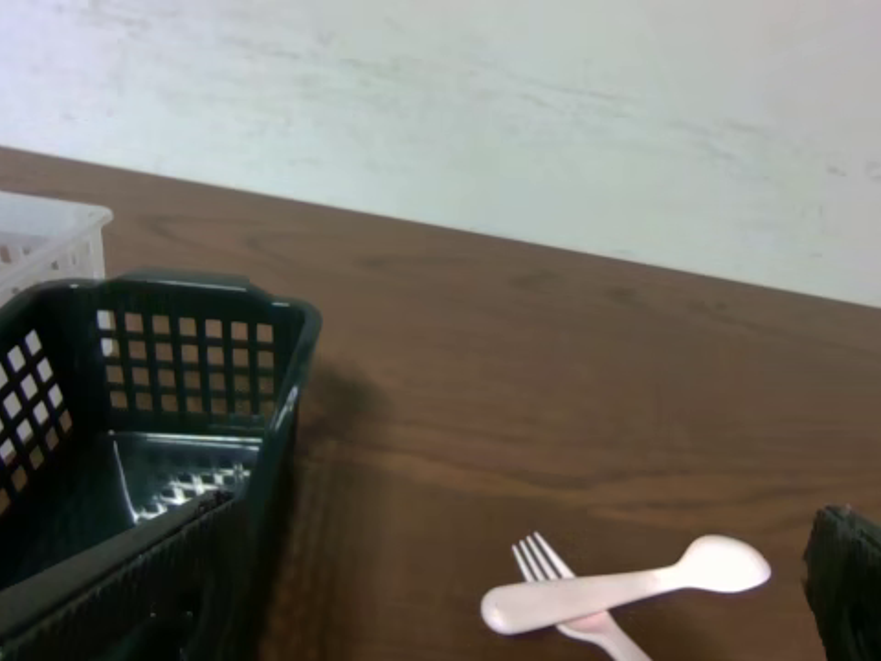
[request] When adding a border on one side to centre the black basket at (122, 382), which side is left without a border, right or left?
[reply] right
[request] Placing a thin print of this photo face up on a lightbox and looking down, which side would the black basket at (122, 382) appear on: left or right?
[reply] left
